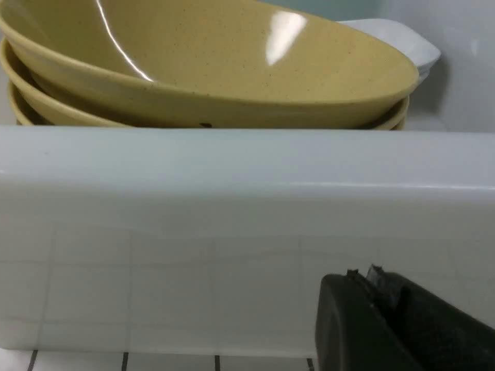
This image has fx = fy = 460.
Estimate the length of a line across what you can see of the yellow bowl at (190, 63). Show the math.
True span ≈ 19.1 cm
Opposite edges: (24, 62), (414, 64)
Apparent span = √((414 - 24)² + (64 - 62)²) = 390 px
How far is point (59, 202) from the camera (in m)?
0.14
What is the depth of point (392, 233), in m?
0.14
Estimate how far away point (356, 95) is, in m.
0.27
